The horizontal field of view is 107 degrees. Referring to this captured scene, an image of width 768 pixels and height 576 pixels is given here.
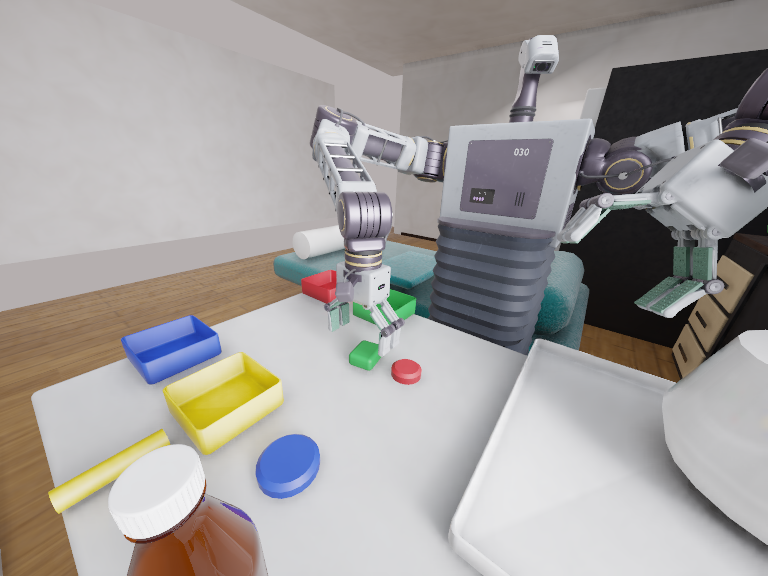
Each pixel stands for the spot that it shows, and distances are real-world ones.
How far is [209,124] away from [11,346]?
4.231 m

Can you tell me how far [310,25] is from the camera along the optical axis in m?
3.733

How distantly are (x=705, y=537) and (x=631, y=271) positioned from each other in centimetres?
274.7

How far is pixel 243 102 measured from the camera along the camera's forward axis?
5110mm

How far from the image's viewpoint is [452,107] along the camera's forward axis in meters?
4.667

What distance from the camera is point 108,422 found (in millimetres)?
401

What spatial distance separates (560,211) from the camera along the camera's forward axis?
703 millimetres

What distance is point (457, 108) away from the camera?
462.6cm

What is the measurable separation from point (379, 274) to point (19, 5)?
5674 millimetres

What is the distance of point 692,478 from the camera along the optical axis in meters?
0.326

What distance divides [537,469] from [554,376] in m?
0.220

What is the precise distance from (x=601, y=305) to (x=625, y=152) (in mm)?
2498

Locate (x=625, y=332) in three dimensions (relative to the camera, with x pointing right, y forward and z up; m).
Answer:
(2.164, 2.529, -0.399)

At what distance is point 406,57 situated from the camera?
4653 mm

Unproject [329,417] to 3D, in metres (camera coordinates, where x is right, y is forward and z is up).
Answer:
(-0.082, 0.426, -0.195)

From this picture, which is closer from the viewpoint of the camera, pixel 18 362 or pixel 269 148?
pixel 18 362

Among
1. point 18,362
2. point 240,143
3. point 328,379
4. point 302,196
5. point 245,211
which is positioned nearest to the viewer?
point 328,379

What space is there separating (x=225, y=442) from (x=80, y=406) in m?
0.252

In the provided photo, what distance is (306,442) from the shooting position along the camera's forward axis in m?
0.367

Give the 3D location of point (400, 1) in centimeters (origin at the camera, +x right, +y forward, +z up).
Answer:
(18.1, 310.3, 315.0)

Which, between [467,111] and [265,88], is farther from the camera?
[265,88]

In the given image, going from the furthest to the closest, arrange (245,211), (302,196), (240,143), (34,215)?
(302,196) > (245,211) > (240,143) > (34,215)

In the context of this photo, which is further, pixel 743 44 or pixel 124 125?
pixel 124 125
